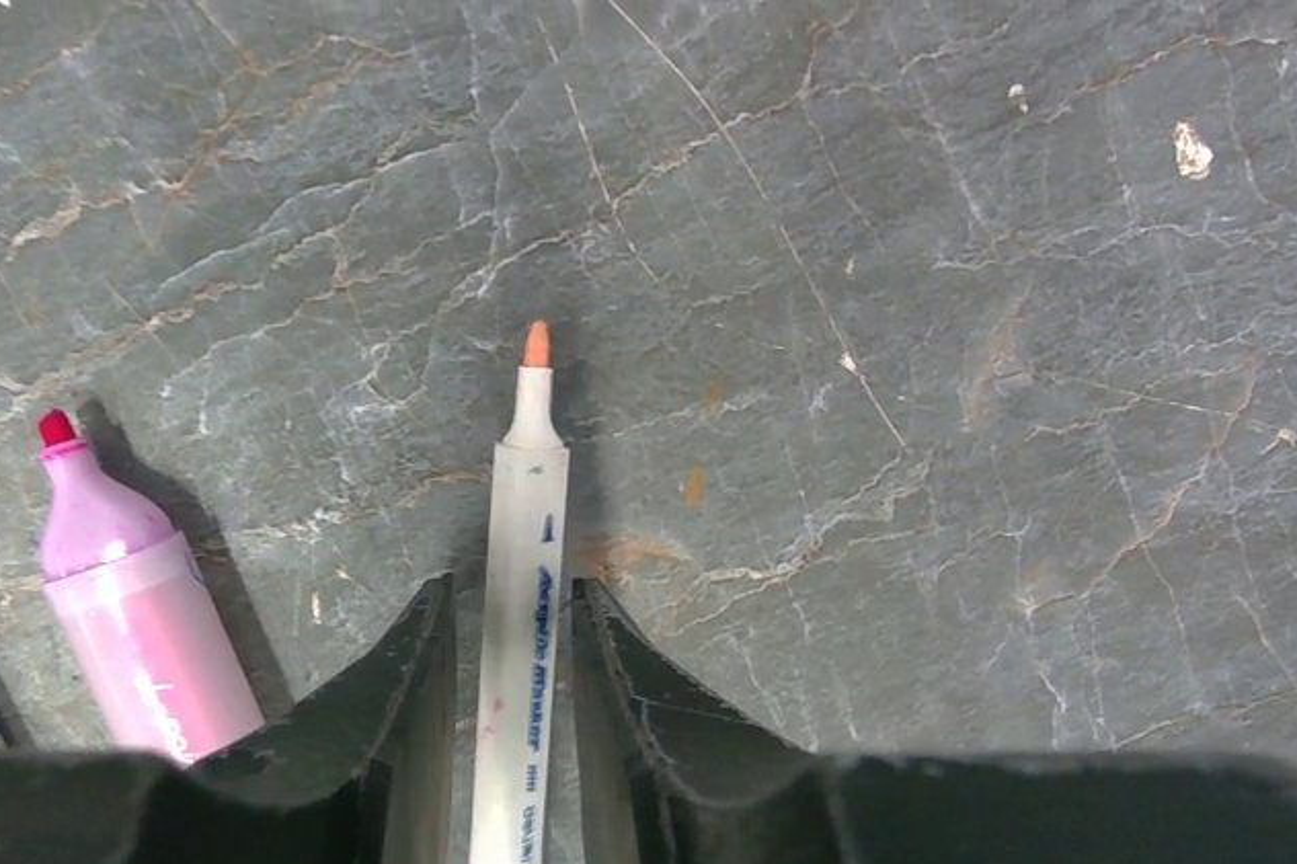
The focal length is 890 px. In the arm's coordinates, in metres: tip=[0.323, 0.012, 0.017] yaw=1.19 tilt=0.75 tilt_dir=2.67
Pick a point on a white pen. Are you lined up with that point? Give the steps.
White pen: pixel (526, 522)
Spot straight below the gripper: (515, 595)
Offset right in the picture ≈ 0.001 m
Offset up in the picture ≈ 0.013 m
Picture right, in the arm's axes = (cos(yaw), sin(yaw)) = (cos(1.19), sin(1.19)) = (0.372, 0.928)
Picture up, in the arm's axes = (-sin(yaw), cos(yaw)) = (-0.928, 0.372)
Move = offset right * picture right + offset up * picture up = 0.001 * (0.372, 0.928) + 0.013 * (-0.928, 0.372) = (-0.012, 0.006) m
Target = tip + move = (0.323, 0.012) + (-0.012, 0.006) = (0.311, 0.018) m
Distance to move = sqrt((-0.012)^2 + 0.006^2) = 0.013 m
Lined up (within 0.02 m)? 0.013 < 0.02, so yes
